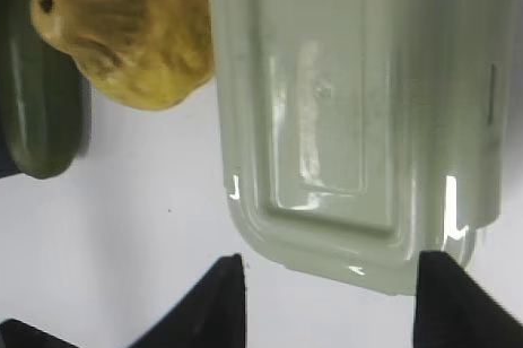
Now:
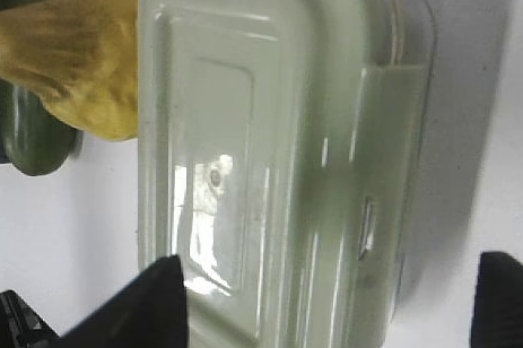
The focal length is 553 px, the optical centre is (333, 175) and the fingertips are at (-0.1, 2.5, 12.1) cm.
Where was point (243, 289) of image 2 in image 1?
[368, 187]
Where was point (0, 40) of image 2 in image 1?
[63, 8]
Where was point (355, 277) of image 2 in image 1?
[486, 142]
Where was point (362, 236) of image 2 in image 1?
[489, 102]
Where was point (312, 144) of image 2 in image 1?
[438, 26]
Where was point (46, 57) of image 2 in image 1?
[104, 22]
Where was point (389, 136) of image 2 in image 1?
[502, 7]
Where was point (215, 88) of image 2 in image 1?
[318, 3]
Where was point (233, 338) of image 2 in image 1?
[360, 235]
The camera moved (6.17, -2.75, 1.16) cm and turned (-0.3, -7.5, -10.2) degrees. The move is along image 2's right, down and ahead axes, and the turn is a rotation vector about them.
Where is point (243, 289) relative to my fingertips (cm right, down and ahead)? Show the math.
Same point in image 1: (368, 187)
Lens distortion: small
With the camera's turn undone = (368, 187) rotated by (0.3, 7.5, 10.2) degrees = (439, 197)
Disparity in x = 439 - 243 = 196 px
Pixels from centre = 439 - 333 = 106 px
Depth = (focal length × move right - pixels from centre × move ahead) / disparity = (553 × 6.17 - 106 × 1.16) / 196 = (3412.01 - 122.96) / 196 = 3289.05 / 196 = 16.8 cm
Right of the camera = (x - centre x) × depth / focal length = (243 - 333) × 16.8 / 553 = -2.7 cm
Down from the camera = (y - centre y) × depth / focal length = (289 - 175) × 16.8 / 553 = 3.5 cm
From the fingertips = (right, down, depth) - fingertips = (-2.7, 3.5, 16.8) - (-0.1, 2.5, 12.1) = (-2.6, 1.0, 4.7) cm
Between the fingers? no
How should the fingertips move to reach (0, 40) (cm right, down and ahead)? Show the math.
Same point in image 1: (63, 8)
Lens distortion: small
With the camera's turn undone = (63, 8) rotated by (0.3, 7.5, 10.2) degrees = (179, -24)
Disparity in x = 179 - 0 = 179 px
Pixels from centre = 179 - 333 = -154 px
Depth = (focal length × move right - pixels from centre × move ahead) / disparity = (553 × 6.17 - (-154) × 1.16) / 179 = (3412.01 - (-178.64)) / 179 = 3590.65 / 179 = 20.1 cm
Right of the camera = (x - centre x) × depth / focal length = (0 - 333) × 20.1 / 553 = -12.1 cm
Down from the camera = (y - centre y) × depth / focal length = (40 - 175) × 20.1 / 553 = -4.9 cm
From the fingertips = (right, down, depth) - fingertips = (-12.1, -4.9, 20.1) - (-0.1, 2.5, 12.1) = (-12.0, -7.4, 8.0) cm
Between the fingers? no
